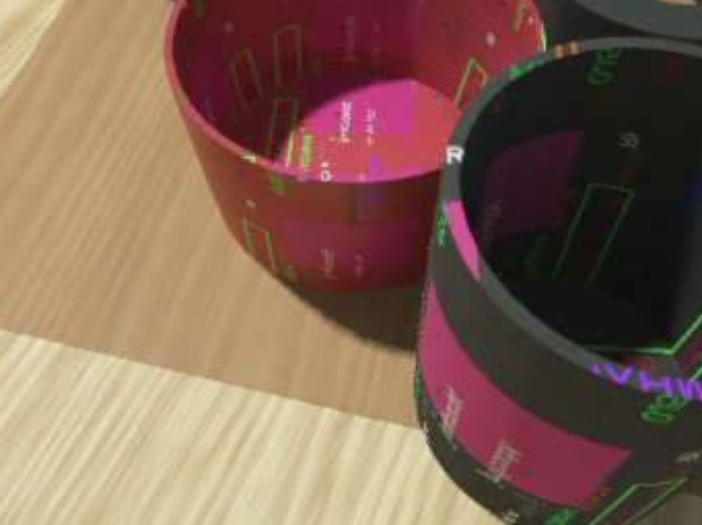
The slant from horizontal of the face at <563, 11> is 90 degrees.
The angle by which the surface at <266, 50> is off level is 84 degrees.
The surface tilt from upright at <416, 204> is 4 degrees.
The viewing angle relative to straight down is 32 degrees.
